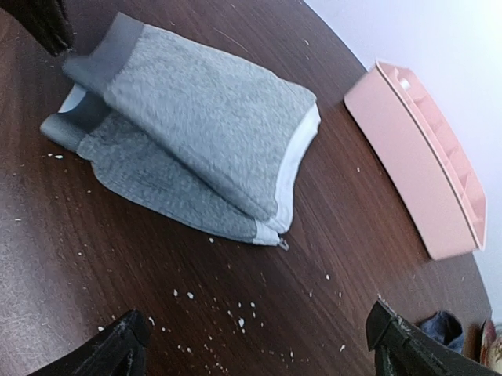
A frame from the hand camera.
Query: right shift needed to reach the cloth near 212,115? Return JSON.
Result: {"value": false}
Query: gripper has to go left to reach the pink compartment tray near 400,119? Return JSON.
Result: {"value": false}
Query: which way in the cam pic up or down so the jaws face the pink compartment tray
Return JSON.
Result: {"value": "up"}
